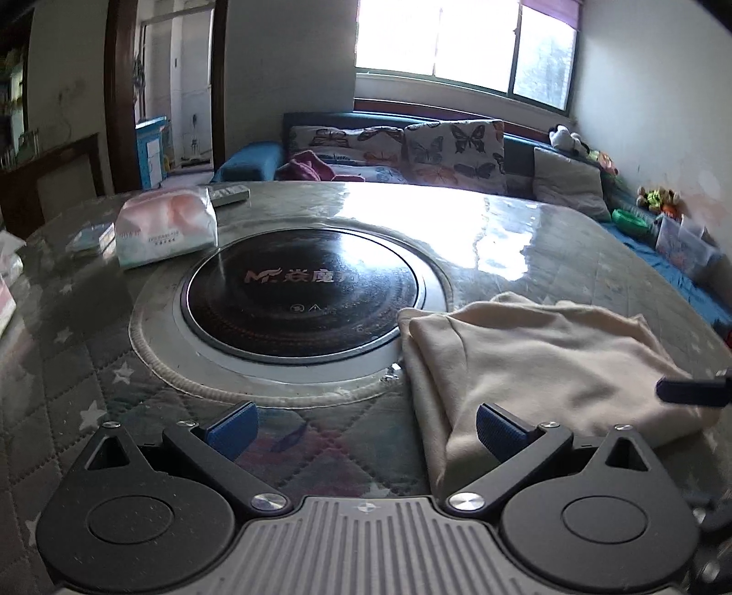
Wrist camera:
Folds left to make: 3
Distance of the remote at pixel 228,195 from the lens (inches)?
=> 18.6
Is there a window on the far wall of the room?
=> Yes, there is a bright window on the far wall.
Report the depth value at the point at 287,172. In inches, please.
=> 56.8
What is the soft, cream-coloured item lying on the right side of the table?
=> It is a piece of folded cloth, possibly a garment.
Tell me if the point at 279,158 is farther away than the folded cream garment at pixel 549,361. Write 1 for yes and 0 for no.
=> 1
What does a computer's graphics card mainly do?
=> It processes and produces the images shown on the screen.
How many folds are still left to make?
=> 3 folds
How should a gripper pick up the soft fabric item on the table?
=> Pinch a raised fold gently and lift slowly so that it doesn't drag across the table.
